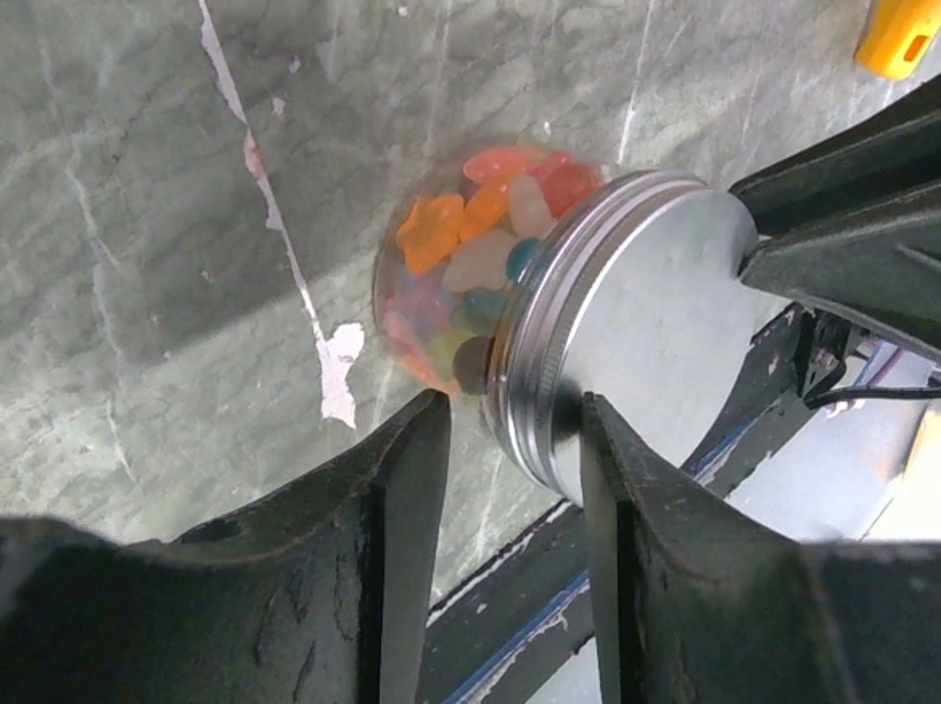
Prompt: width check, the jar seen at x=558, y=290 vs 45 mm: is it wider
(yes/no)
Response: Yes

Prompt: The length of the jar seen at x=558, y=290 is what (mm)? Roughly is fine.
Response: Around 101 mm

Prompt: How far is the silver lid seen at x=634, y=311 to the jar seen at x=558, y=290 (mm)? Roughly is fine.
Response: Around 20 mm

